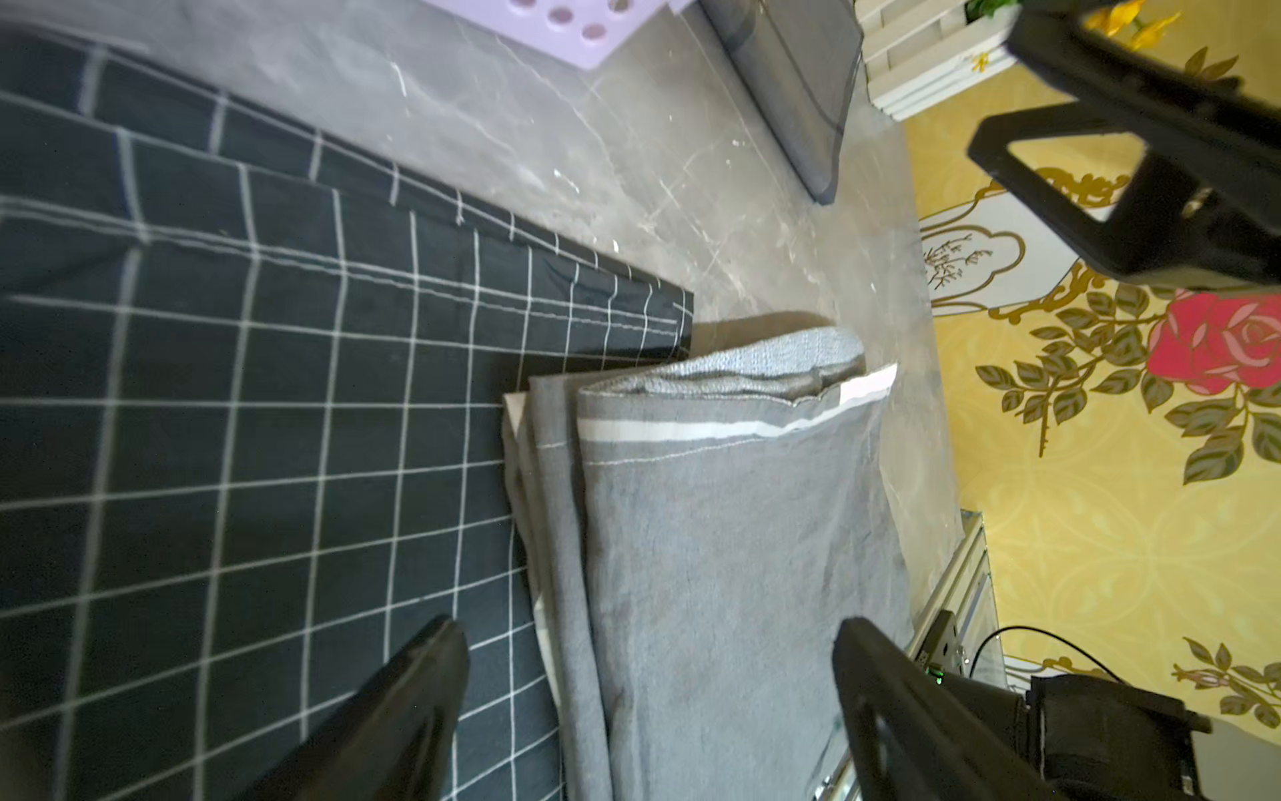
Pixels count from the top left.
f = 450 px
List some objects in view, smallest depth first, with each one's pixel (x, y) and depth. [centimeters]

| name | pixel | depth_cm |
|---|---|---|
| black checkered cloth | [257, 364] | 10.2 |
| gray folded cloth | [699, 535] | 18.0 |
| dark gray folded fabric | [798, 62] | 32.6 |
| white wooden planter box | [918, 55] | 41.9 |

